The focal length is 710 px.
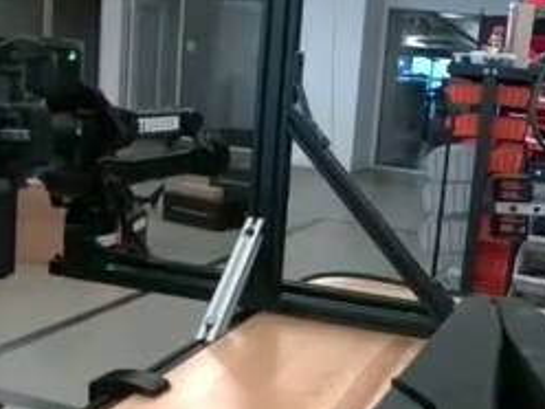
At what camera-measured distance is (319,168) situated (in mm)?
793

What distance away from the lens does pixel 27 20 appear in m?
5.355

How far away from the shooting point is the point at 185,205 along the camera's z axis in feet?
15.638

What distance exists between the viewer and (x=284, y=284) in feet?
2.802

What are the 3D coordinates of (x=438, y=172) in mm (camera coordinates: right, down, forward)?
(650, -125, 2731)

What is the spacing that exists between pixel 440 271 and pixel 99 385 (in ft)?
7.289

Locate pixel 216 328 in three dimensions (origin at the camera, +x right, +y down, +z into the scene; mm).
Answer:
(-53, 126, 751)

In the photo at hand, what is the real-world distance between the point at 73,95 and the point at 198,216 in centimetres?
396.5

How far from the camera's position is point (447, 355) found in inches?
3.13

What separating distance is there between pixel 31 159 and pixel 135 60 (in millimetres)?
4661

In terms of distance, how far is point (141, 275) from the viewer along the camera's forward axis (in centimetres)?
90.5

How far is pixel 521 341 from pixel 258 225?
0.730 m

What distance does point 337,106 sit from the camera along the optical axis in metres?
4.982

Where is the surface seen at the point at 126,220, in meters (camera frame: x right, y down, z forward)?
(-0.173, 0.020, 0.932)

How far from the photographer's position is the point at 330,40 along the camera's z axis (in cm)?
495.0

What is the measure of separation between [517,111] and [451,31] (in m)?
2.485

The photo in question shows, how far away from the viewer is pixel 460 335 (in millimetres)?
85

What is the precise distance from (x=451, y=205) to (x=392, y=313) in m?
1.989
